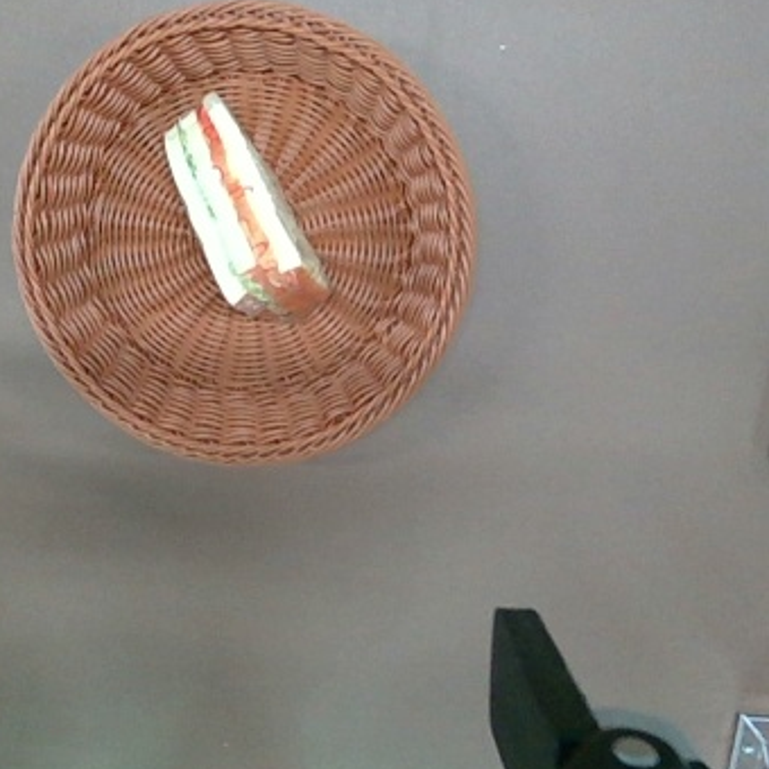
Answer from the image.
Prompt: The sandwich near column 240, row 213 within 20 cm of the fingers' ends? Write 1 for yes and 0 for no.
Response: 0

